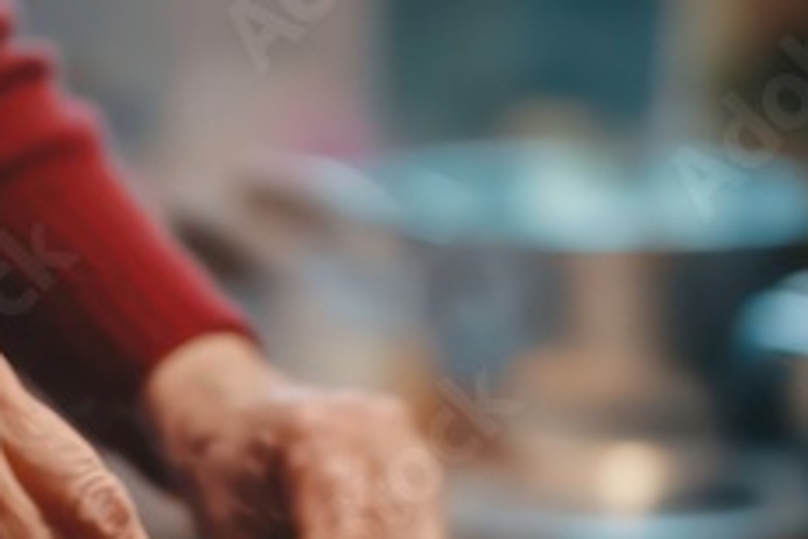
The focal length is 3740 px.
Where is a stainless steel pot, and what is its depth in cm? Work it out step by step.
Location: (585, 267)
Opposite edges: (320, 197), (806, 264)
Size in pixels = √((806 − 320)² + (264 − 197)²) = 491 px
Physical size ≈ 25.0 cm
Distance = focal length × physical size ÷ size in pixels = 3740 × 25.0 ÷ 491 = 190.4 cm
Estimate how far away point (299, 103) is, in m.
2.298
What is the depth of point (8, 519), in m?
1.024
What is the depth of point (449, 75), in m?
2.319
